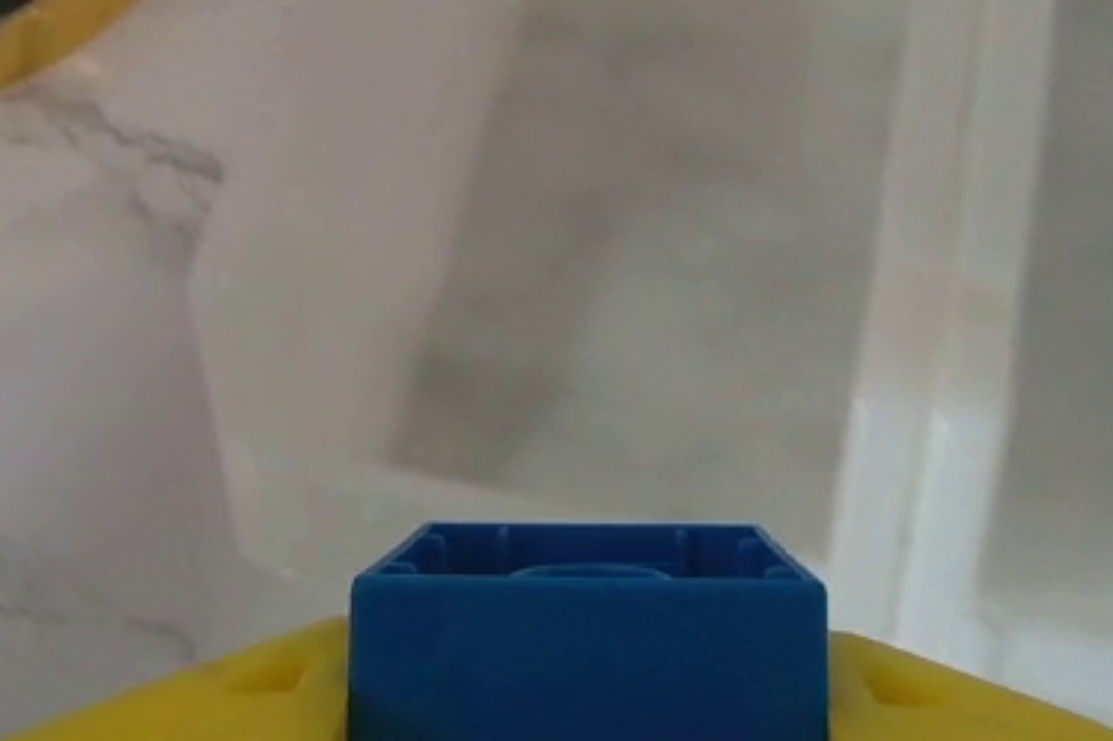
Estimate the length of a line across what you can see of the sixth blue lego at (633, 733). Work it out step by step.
Actual size ≈ 3.0 cm
Opposite edges: (349, 733), (825, 733)
Size in the image = 825 - 349 = 476 px
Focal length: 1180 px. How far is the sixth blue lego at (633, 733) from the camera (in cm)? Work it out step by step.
Distance from the camera = focal length * actual size / size in the image = 1180 * 3.0 / 476 = 7.4 cm
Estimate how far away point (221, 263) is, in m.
0.201
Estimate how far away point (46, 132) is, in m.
0.319
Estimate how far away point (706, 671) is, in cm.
7.2
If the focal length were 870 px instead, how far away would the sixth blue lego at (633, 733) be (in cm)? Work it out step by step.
Distance from the camera = focal length * actual size / size in the image = 870 * 3.0 / 476 = 5.5 cm
